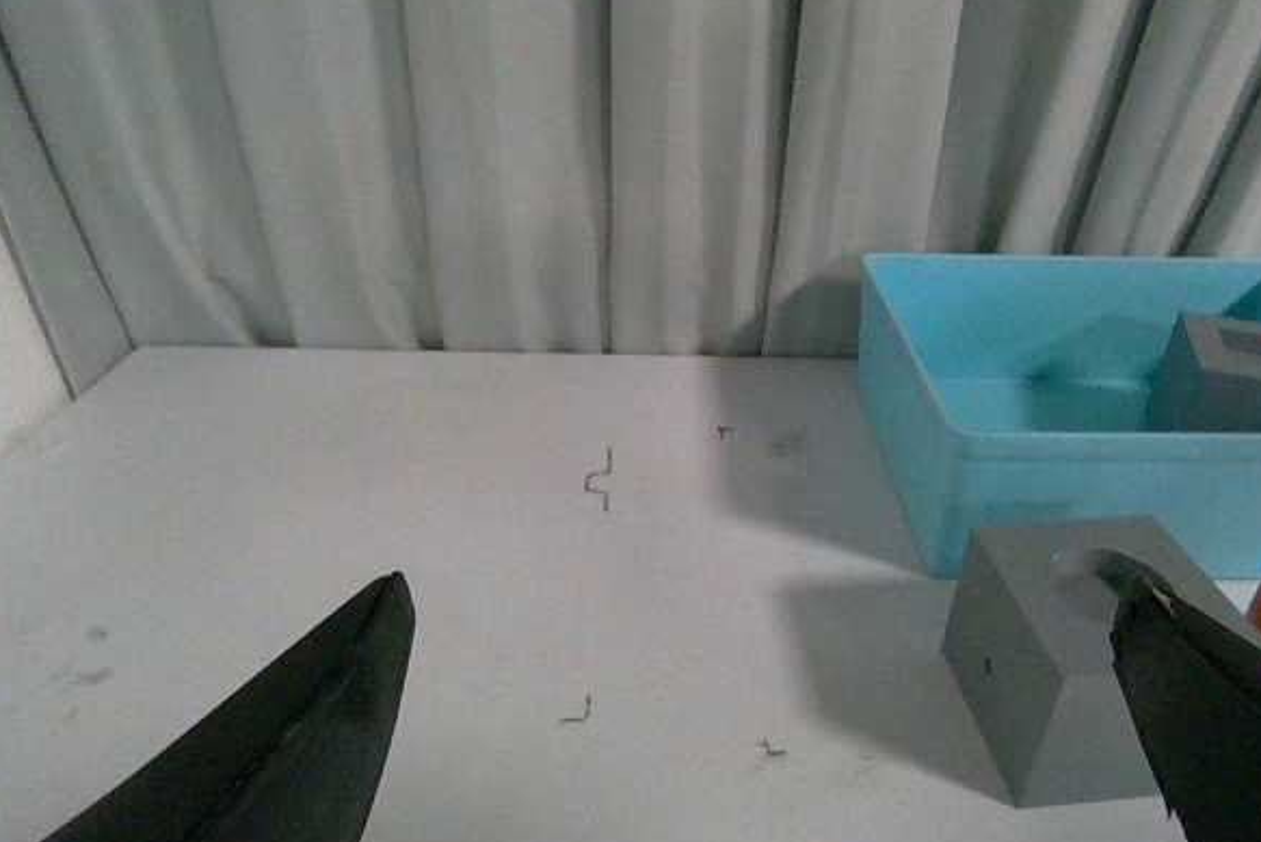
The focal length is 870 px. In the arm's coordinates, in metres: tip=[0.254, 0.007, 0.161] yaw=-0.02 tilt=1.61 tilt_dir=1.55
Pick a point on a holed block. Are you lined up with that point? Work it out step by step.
Holed block: pixel (1050, 663)
Going straight down, the gripper lands: below the picture
Error right in the picture: about 0.142 m
Error up in the picture: about 0.161 m
Picture right, in the arm's axes = (cos(yaw), sin(yaw)) = (cos(-0.02), sin(-0.02)) = (1.000, -0.020)
Picture up, in the arm's axes = (-sin(yaw), cos(yaw)) = (0.020, 1.000)
Move = error right * picture right + error up * picture up = 0.142 * (1.000, -0.020) + 0.161 * (0.020, 1.000) = (0.145, 0.158) m
New position = tip + move = (0.254, 0.007) + (0.145, 0.158) = (0.399, 0.165) m
Length of the move = sqrt(0.145^2 + 0.158^2) = 0.214 m
Lined up (within 0.02 m)? 0.214 >= 0.02, so no
